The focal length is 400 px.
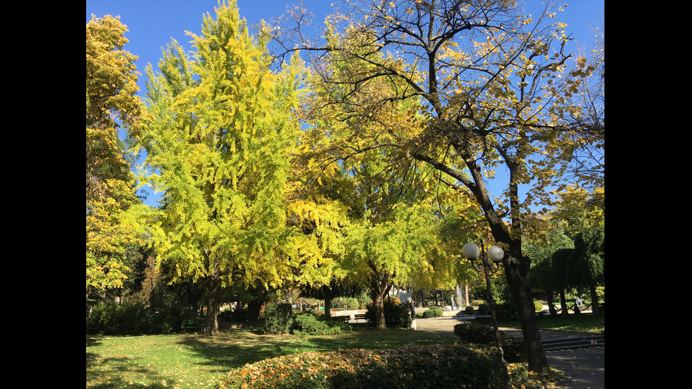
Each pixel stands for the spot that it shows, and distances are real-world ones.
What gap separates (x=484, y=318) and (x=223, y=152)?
2019 centimetres

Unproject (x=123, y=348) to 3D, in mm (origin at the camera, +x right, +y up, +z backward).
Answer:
(-7243, -5021, -13062)

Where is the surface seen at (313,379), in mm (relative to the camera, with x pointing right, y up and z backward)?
(-445, -2564, -5551)

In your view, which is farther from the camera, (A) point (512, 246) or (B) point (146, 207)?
(B) point (146, 207)

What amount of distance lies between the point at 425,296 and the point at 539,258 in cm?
3955

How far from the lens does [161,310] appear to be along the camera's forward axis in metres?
22.0

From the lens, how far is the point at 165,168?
1345cm

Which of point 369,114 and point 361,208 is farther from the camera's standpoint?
point 361,208

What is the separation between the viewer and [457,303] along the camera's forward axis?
49125 mm

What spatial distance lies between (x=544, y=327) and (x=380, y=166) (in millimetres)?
12622

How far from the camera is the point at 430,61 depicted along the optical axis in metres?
8.70

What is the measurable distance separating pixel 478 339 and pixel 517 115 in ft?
23.4

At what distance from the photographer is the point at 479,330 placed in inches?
464

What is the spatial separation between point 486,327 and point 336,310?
107ft

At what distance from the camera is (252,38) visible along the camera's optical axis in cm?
1656

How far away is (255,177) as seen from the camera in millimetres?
14133

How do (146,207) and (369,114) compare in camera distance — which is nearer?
(369,114)

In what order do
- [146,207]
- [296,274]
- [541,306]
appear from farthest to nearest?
1. [541,306]
2. [296,274]
3. [146,207]

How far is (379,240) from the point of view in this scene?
1567cm

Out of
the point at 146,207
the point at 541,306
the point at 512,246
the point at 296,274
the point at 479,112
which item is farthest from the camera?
the point at 541,306

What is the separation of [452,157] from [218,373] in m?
7.13

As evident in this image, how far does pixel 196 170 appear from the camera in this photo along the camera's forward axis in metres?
13.5

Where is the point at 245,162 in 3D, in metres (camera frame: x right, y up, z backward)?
(-3.45, 1.12, -13.75)
